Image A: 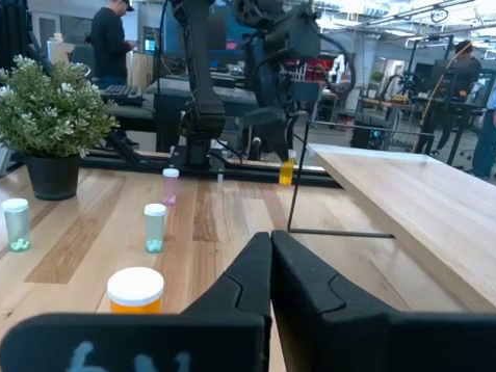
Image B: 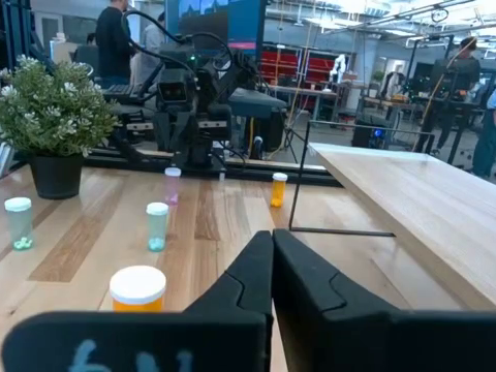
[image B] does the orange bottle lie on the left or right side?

left

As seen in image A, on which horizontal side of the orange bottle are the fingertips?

right

